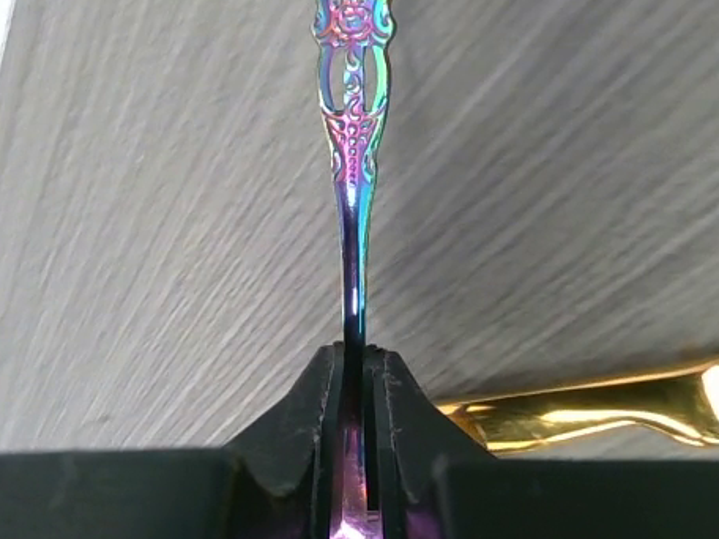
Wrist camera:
Query: Depth to the gold utensil near [702, 397], please. (in centimeters)
Result: 12.3 centimetres
Query: Less than 30 centimetres from the camera: is that where the purple utensil near [352, 147] is? Return a boolean.
Result: true
Query: How far away does pixel [661, 407] sit from the point where this was shot? (in centimeters)
Result: 12.8 centimetres
Query: Give me the range from the camera to pixel [659, 308]. (in centimeters)
Result: 12.5 centimetres
Query: What's the z-distance of pixel [290, 104] from the camera? (in centimeters)
Result: 16.4 centimetres
Query: I'm wondering how far the gold utensil near [702, 397] is from the purple utensil near [352, 147]. (in centimeters)
Result: 8.8 centimetres
